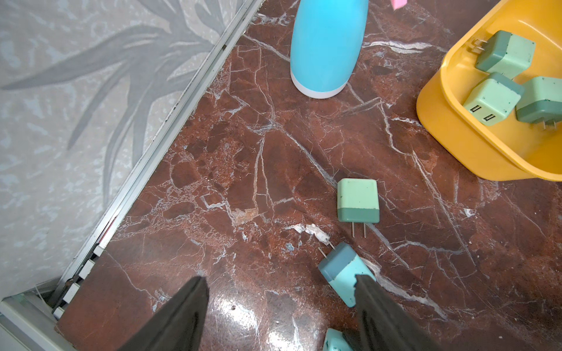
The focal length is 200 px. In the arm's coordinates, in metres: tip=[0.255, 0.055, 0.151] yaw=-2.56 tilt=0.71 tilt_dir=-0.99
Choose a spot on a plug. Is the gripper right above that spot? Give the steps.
Plug: at (494, 96)
Where the gripper would land: (280, 249)
Error right in the picture ≈ 0.256 m
Error up in the picture ≈ 0.162 m
Picture right, in the arm's axes = (cos(yaw), sin(yaw)) = (cos(-2.56), sin(-2.56)) = (-0.836, -0.549)
Picture up, in the arm's axes = (-sin(yaw), cos(yaw)) = (0.549, -0.836)
Move = error right × picture right + error up × picture up = 0.256 × (-0.836, -0.549) + 0.162 × (0.549, -0.836) = (-0.125, -0.276) m
Goal = tip + move = (0.255, 0.055) + (-0.125, -0.276) = (0.130, -0.221) m
Length of the move = √((-0.125)² + (-0.276)²) = 0.303 m
Lined up (within 0.02 m)? 0.303 ≥ 0.02, so no
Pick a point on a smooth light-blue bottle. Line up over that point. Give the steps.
Smooth light-blue bottle: at (328, 32)
Where the gripper would land: (280, 249)
Error right in the picture ≈ 0.048 m
Error up in the picture ≈ 0.193 m
Picture right, in the arm's axes = (cos(yaw), sin(yaw)) = (cos(-2.56), sin(-2.56)) = (-0.836, -0.549)
Picture up, in the arm's axes = (-sin(yaw), cos(yaw)) = (0.549, -0.836)
Move = error right × picture right + error up × picture up = 0.048 × (-0.836, -0.549) + 0.193 × (0.549, -0.836) = (0.066, -0.188) m
Goal = tip + move = (0.255, 0.055) + (0.066, -0.188) = (0.321, -0.133) m
Length of the move = √(0.066² + (-0.188)²) = 0.199 m
Already lined up (within 0.02 m)? 0.199 ≥ 0.02, so no
